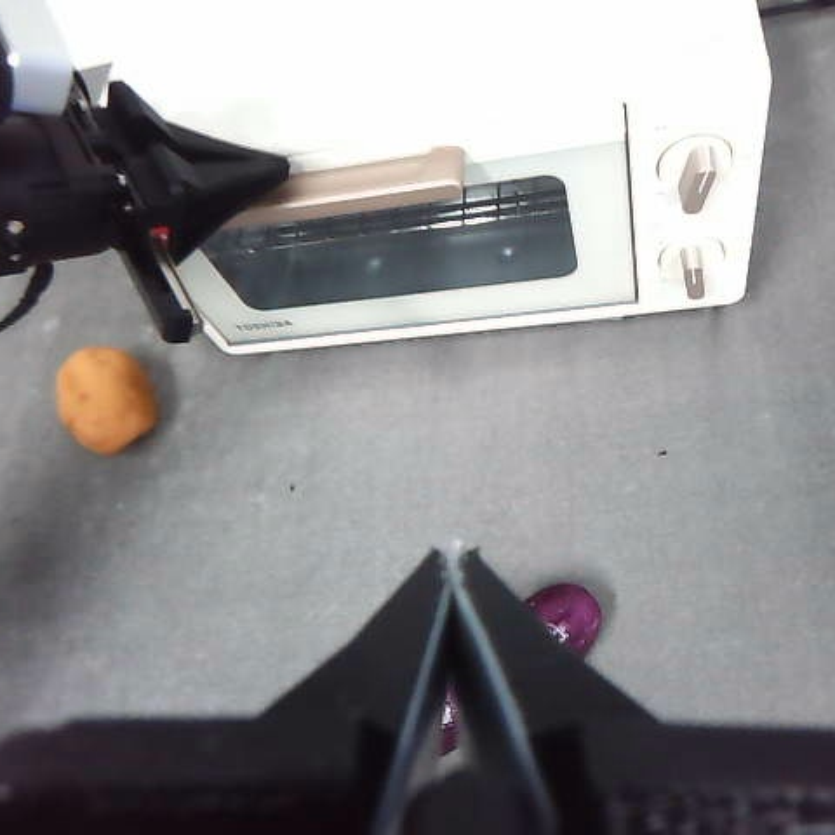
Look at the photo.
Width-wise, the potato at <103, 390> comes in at 6.5 centimeters.
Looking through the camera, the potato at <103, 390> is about 54.7 centimeters away.
